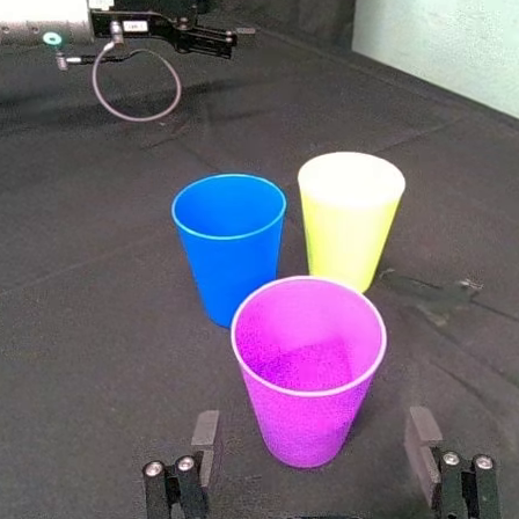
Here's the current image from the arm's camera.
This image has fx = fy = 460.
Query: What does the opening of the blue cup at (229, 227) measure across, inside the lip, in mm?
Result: 60
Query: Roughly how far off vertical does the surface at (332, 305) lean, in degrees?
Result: 5
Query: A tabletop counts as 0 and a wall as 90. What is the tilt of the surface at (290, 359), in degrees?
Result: 79
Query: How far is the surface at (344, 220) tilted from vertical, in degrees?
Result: 7
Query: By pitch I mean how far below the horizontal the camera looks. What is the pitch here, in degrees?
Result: 41
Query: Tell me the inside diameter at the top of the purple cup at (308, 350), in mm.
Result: 61
